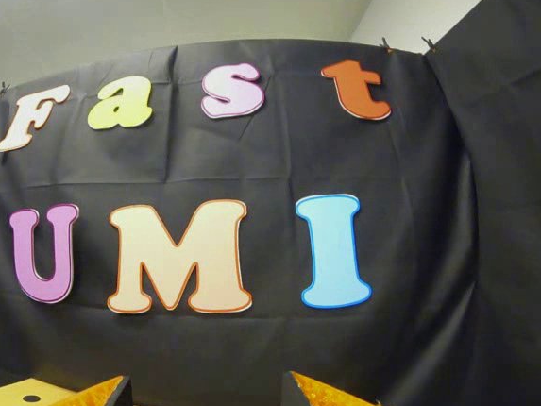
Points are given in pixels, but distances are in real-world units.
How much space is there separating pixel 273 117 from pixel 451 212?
1.914 ft

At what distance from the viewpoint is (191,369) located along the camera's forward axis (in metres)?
0.598

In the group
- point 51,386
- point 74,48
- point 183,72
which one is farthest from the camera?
point 74,48

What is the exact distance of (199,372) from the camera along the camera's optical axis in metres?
0.597

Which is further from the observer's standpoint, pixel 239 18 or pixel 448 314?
pixel 239 18

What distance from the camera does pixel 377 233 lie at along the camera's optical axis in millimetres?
722

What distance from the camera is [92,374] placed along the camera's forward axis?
1.876 ft

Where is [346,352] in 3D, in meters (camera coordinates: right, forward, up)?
(0.199, 0.627, -0.392)

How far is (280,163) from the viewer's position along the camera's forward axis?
0.780 m

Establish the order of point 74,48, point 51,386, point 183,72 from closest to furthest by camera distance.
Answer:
point 51,386, point 183,72, point 74,48

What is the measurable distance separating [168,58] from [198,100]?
0.840 feet

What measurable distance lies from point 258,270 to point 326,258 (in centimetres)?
16.5

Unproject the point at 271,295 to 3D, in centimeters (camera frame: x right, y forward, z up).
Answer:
(0.7, 66.6, -23.8)

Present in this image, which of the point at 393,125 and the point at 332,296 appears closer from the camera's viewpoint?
the point at 332,296

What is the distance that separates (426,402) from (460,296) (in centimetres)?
35.3

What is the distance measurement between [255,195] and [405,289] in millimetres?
463

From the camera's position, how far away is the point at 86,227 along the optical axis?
0.688m

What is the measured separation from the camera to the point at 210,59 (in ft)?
2.956

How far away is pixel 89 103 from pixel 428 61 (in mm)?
1224

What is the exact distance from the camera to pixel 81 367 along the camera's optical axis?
57.4 cm

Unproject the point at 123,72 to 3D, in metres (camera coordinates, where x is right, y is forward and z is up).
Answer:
(-0.473, 0.871, 0.539)

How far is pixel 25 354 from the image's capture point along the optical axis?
56.4 cm

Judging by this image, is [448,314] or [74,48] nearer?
[448,314]
